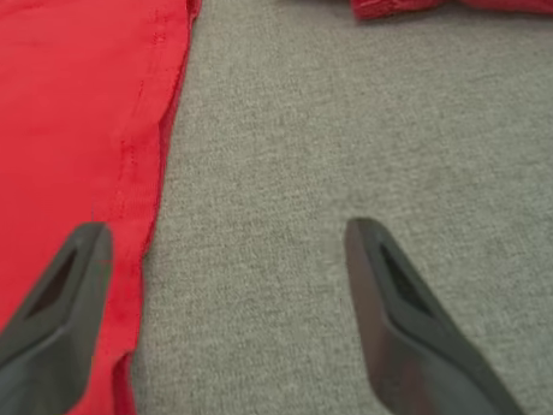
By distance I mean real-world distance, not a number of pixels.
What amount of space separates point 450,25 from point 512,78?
0.146 feet

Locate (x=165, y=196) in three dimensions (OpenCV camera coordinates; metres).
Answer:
(-0.040, -0.004, 0.212)

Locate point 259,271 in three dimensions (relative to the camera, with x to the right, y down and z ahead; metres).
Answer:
(-0.006, 0.020, 0.187)

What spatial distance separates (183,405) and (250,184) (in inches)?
3.20

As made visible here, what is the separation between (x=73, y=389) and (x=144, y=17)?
0.813ft

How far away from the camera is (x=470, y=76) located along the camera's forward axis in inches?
9.45

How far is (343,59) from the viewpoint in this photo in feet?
0.841

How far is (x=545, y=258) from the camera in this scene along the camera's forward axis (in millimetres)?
182

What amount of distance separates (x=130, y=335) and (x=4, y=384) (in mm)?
102

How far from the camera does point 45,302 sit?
0.288 ft

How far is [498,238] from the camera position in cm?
18.8

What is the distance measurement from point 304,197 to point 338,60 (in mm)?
81

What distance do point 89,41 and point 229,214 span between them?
149 millimetres

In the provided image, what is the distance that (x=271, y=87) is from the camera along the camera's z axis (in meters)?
0.248

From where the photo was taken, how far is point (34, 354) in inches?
3.05

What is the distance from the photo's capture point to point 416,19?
0.892 feet

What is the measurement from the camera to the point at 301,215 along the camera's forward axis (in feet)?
0.654

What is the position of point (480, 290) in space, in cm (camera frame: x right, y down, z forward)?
(5.8, 2.3, 17.7)
